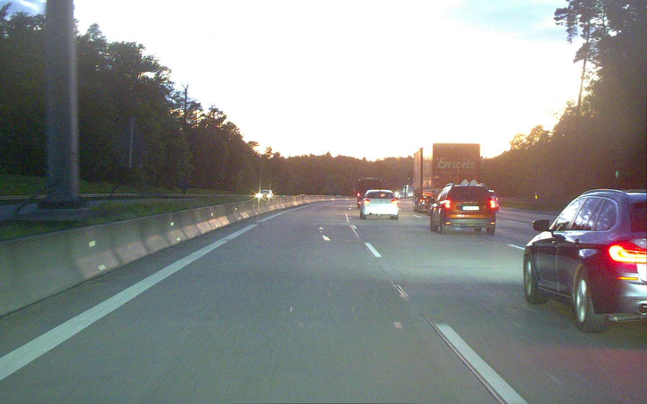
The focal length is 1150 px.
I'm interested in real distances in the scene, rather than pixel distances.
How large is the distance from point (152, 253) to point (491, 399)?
1586cm

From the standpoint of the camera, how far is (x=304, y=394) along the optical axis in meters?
7.96

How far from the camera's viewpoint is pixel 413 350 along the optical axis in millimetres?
10107

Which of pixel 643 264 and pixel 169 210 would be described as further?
pixel 169 210

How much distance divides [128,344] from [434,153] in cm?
5951

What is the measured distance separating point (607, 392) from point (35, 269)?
861 centimetres

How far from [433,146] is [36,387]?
203 ft

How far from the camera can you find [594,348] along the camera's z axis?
1034 cm

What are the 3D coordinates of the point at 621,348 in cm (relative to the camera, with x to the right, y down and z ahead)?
(270, 135, 1040)

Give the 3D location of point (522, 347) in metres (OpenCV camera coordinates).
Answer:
(1.81, 1.34, 10.40)

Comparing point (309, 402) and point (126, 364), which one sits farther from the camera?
point (126, 364)

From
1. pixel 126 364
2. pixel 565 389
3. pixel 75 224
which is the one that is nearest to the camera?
pixel 565 389

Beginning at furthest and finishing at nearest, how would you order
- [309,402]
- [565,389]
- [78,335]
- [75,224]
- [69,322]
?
[75,224] > [69,322] > [78,335] > [565,389] > [309,402]

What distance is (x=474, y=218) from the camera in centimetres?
3547

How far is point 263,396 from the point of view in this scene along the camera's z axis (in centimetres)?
792

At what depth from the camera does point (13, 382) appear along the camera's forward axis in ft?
27.3

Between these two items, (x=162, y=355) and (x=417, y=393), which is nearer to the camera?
(x=417, y=393)

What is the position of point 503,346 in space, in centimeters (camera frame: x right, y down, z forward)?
(165, 134, 1042)

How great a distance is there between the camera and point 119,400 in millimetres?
7624

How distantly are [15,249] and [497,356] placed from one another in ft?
21.7

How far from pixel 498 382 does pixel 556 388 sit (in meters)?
0.43

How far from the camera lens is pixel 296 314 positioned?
1275cm

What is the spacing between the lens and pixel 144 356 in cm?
965
